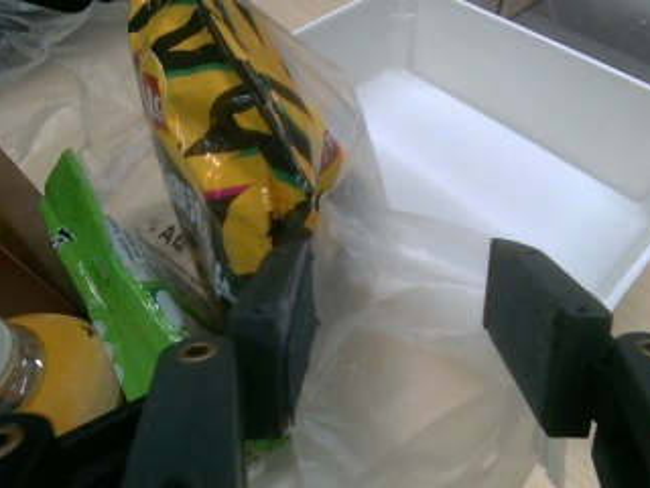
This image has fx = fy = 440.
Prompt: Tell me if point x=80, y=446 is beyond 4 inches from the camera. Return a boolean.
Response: False

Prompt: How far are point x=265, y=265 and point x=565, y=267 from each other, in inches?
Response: 11.0

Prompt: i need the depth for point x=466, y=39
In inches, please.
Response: 14.5

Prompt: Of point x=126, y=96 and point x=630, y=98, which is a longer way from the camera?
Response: point x=126, y=96

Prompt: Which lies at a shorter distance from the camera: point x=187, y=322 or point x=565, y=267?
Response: point x=187, y=322

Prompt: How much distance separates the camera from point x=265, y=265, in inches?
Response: 3.5

